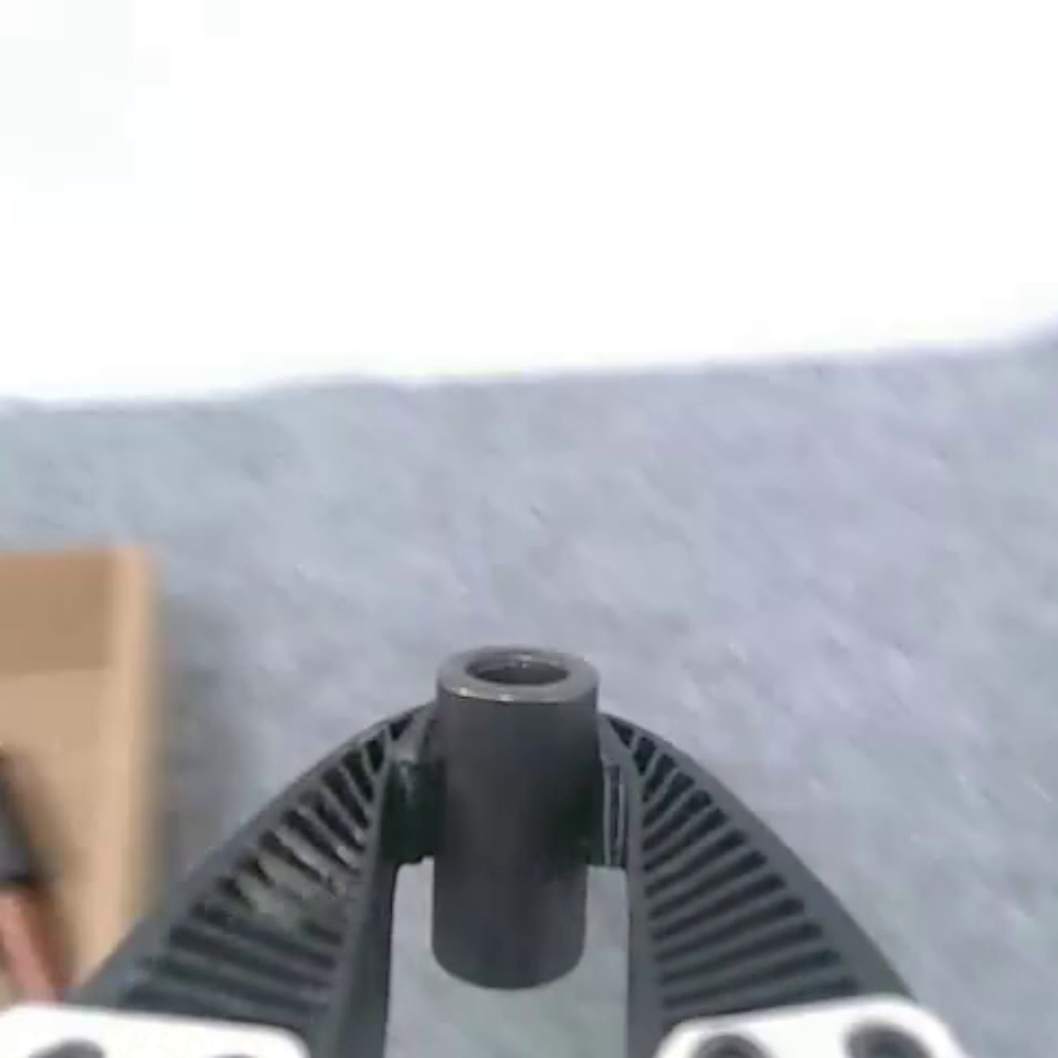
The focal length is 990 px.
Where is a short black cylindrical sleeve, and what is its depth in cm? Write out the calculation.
Pixel: (510, 838)
Opposite edges: (437, 817), (602, 817)
Size in pixels = 602 - 437 = 165 px
Actual size ≈ 1.8 cm
Distance from the camera = focal length · actual size / size in pixels = 990 · 1.8 / 165 = 10.8 cm
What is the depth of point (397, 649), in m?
0.289
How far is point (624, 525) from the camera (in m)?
0.341
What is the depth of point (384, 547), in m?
0.322
